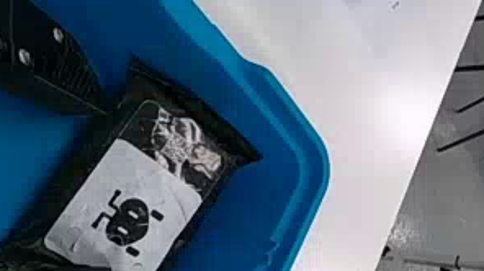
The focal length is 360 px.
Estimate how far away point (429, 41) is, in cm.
43.7
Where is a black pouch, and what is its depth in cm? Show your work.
Position in the image: (115, 217)
Edge pixels: (59, 168), (181, 247)
Size in pixels = √((181 − 59)² + (247 − 168)²) = 145 px
True size ≈ 7.7 cm
Depth = focal length × true size ÷ size in pixels = 360 × 7.7 ÷ 145 = 19.1 cm
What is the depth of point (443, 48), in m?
0.460
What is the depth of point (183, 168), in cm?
19.8
